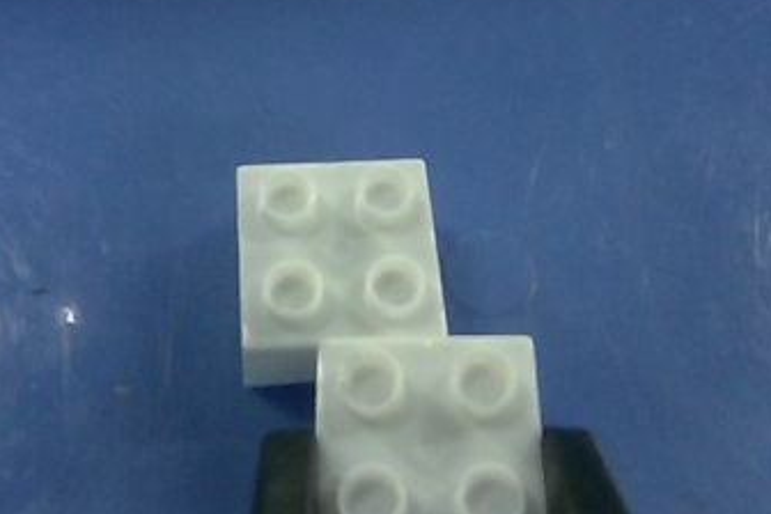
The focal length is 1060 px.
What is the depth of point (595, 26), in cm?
22.2
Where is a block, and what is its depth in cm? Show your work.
Pixel: (336, 237)
Edge pixels: (239, 276), (438, 267)
Size in the image = √((438 − 239)² + (276 − 267)²) = 199 px
True size ≈ 3.1 cm
Distance from the camera = focal length × true size ÷ size in the image = 1060 × 3.1 ÷ 199 = 16.5 cm
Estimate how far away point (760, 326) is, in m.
0.189
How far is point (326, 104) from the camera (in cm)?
20.8
